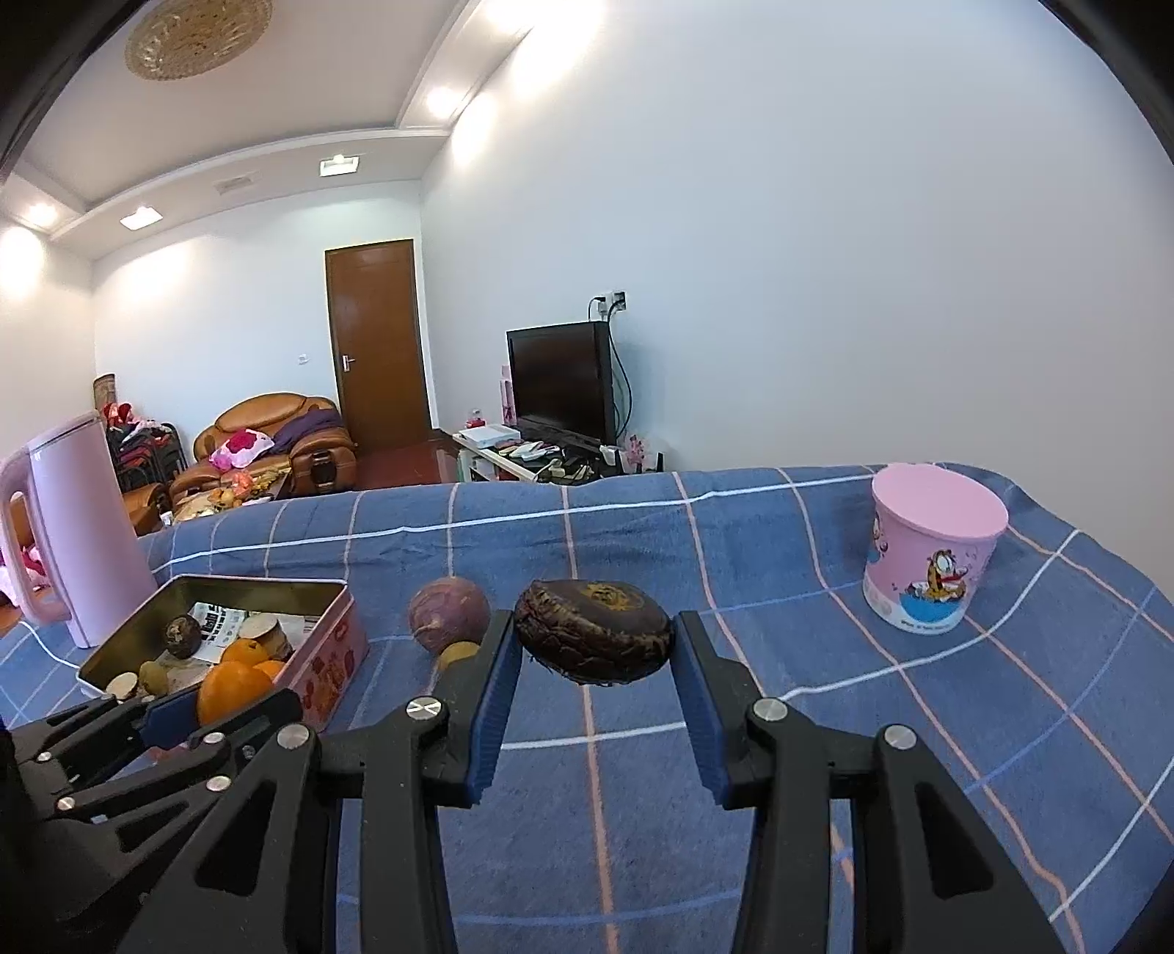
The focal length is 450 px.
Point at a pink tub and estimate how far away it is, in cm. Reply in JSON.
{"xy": [939, 525], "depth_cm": 20.2}
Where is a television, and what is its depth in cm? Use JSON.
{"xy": [560, 365], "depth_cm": 171.0}
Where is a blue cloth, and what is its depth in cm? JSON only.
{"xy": [596, 842], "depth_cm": 14.2}
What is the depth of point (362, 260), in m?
3.38
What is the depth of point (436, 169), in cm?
295.0
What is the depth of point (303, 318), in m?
3.23
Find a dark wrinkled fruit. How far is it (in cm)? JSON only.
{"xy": [601, 634], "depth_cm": 10.2}
